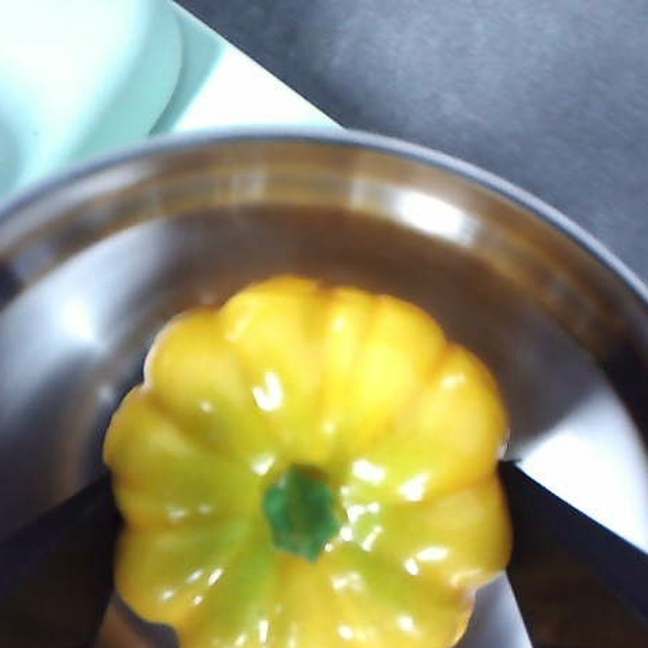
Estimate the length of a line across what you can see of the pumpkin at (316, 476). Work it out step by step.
Real size ≈ 6.3 cm
Edge pixels: (113, 476), (496, 476)
Size in the image = 496 - 113 = 383 px
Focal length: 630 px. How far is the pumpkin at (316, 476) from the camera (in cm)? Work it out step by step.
Depth = focal length × real size / size in the image = 630 × 6.3 / 383 = 10.4 cm
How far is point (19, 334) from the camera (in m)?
0.13
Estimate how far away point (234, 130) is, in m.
0.11
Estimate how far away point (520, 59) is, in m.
0.23
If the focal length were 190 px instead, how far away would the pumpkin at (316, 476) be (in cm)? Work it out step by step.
Depth = focal length × real size / size in the image = 190 × 6.3 / 383 = 3.1 cm
